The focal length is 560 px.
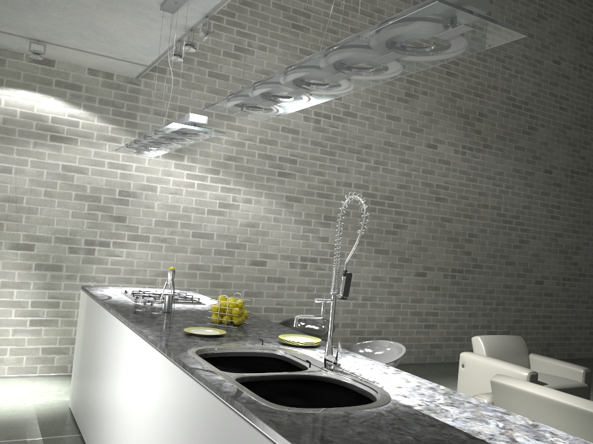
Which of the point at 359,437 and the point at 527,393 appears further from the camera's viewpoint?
the point at 527,393

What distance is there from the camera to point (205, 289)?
6.11 m

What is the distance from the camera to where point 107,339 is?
3.49 metres

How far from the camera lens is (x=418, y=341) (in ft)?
24.9

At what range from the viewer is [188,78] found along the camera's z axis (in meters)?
5.98

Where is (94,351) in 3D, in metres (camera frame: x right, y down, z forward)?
(-1.36, 0.87, 3.80)

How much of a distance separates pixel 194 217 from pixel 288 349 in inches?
142

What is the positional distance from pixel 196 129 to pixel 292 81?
119 cm

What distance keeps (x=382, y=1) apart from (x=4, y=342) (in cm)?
583

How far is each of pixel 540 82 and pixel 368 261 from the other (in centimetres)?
421

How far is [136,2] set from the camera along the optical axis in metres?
3.80

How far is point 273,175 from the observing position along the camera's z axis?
6484 mm

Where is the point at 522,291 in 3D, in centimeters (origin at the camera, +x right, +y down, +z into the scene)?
(346, 106, 858)

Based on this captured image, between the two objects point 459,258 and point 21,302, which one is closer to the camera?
point 21,302

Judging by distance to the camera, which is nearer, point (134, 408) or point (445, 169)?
point (134, 408)

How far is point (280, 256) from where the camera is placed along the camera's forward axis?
21.5 feet

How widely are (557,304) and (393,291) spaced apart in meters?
3.35

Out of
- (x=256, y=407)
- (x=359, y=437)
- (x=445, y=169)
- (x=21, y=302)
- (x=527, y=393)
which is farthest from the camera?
(x=445, y=169)

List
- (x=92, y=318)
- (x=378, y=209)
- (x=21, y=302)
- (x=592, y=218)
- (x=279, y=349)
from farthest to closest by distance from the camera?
(x=592, y=218) > (x=378, y=209) > (x=21, y=302) > (x=92, y=318) > (x=279, y=349)

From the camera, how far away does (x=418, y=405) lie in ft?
6.27

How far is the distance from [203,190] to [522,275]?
523cm

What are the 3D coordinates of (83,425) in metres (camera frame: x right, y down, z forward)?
(-1.47, 1.41, 3.89)

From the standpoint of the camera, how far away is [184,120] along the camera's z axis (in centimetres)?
306
